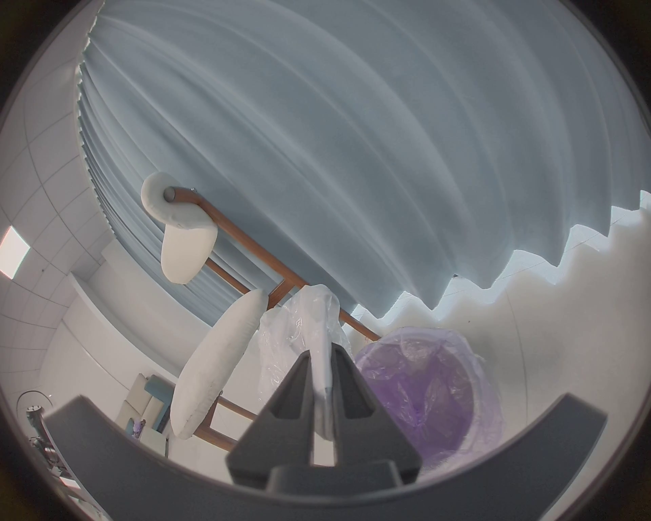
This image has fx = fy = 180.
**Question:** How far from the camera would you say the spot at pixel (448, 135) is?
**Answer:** About 201 mm

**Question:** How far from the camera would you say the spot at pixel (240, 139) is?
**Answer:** About 362 mm

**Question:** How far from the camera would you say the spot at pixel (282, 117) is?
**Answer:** About 256 mm

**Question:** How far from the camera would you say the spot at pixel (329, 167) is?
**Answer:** About 295 mm

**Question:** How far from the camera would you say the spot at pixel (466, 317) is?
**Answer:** About 382 mm

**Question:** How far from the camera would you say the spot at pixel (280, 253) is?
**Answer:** About 565 mm

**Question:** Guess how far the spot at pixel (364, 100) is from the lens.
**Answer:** About 232 mm

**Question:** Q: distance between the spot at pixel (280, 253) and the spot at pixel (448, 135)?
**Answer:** About 524 mm

